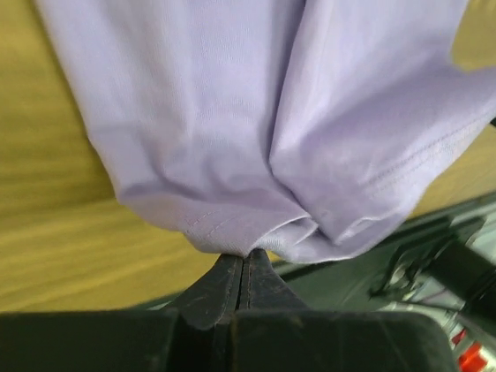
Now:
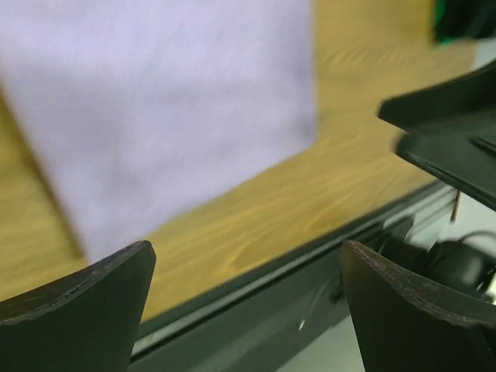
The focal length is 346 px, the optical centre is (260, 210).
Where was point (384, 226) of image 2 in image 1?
[451, 224]
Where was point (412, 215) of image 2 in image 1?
[484, 216]
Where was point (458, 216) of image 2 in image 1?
out of view
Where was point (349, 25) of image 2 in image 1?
out of view
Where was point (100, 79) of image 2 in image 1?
out of view
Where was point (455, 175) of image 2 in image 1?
moved
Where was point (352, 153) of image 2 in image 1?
hidden
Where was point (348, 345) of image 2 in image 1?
hidden
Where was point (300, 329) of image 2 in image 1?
hidden
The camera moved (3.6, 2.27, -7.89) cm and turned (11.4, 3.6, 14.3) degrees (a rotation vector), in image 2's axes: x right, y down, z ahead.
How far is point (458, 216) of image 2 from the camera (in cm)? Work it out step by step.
Same point in image 1: out of view, so can't triangulate
Depth ≈ 72.1 cm
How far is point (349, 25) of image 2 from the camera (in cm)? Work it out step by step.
Same point in image 1: out of view, so can't triangulate
Depth ≈ 34.9 cm
